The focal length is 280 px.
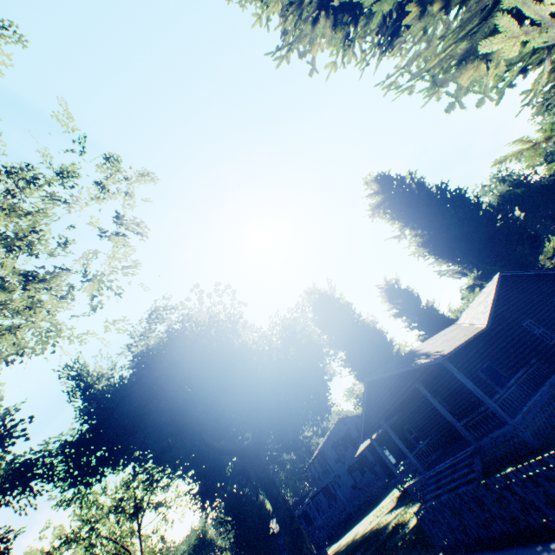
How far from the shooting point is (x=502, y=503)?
6.89m

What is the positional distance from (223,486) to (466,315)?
35.1m

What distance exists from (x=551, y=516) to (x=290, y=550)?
30014mm

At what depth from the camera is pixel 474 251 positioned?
2603cm

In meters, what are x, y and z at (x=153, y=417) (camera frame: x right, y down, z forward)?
(-11.65, 13.20, 26.16)

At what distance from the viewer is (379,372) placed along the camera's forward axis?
17.4 meters

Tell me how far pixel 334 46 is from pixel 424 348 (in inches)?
674

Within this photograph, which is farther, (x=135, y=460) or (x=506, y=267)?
(x=135, y=460)

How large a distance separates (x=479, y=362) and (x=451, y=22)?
17846 millimetres

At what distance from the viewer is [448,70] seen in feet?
15.9

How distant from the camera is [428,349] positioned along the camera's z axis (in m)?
16.5

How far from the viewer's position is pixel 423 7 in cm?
478

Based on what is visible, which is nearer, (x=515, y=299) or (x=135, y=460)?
(x=515, y=299)

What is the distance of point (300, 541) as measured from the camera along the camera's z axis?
2675 centimetres

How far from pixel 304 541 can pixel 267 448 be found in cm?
1039

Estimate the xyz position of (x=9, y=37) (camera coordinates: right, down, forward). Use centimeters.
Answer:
(-729, -653, 756)

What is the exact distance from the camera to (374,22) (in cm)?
491

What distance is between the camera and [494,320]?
53.8 ft

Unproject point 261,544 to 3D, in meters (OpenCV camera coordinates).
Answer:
(-1.15, 19.14, 19.92)

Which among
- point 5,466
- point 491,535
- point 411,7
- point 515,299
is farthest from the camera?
point 5,466

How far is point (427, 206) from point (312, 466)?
41729 mm

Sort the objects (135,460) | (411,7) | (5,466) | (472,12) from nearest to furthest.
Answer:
(472,12), (411,7), (5,466), (135,460)

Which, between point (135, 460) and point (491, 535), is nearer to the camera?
point (491, 535)
